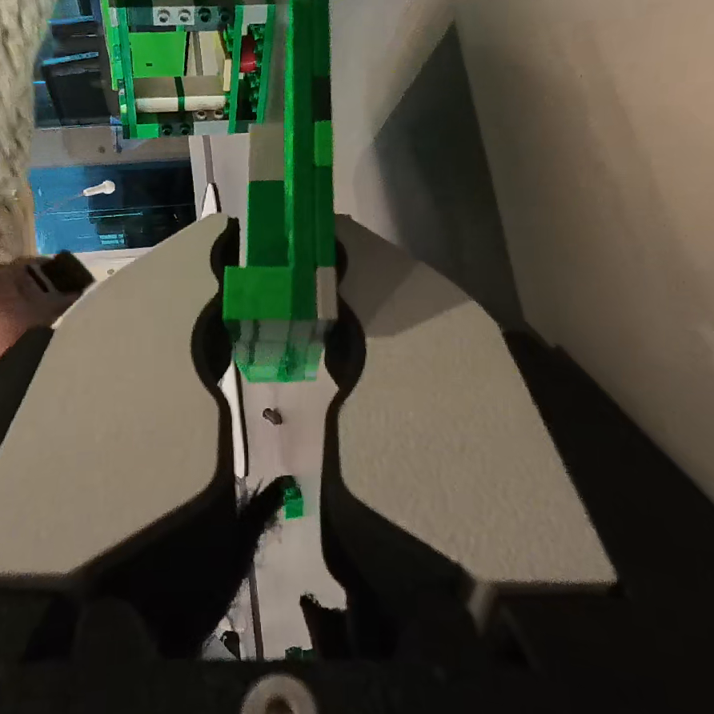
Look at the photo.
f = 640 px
Query: What's the depth of the spot at pixel [619, 258] in this frame? Round it. Don't use digits.
Result: nine centimetres
Query: Guess how far the spot at pixel [218, 557] is from the lens. Round it. Don't use digits.
Result: eight centimetres
Query: The spot at pixel [154, 456] is how far from the camera? Round it. Don't use digits.
Result: eight centimetres
